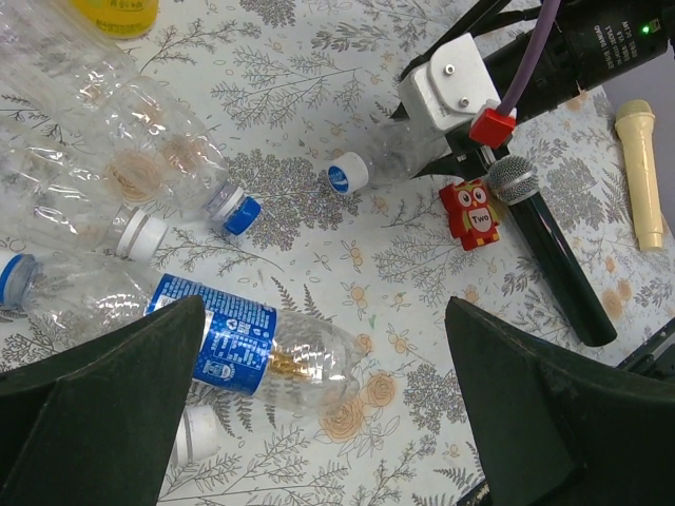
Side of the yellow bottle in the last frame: left.
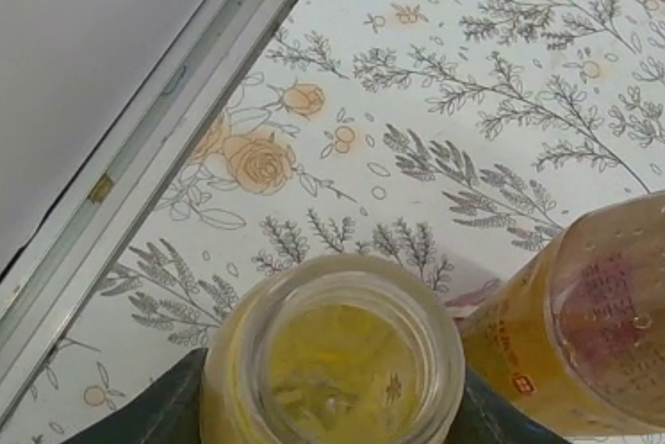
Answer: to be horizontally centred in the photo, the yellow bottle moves left.
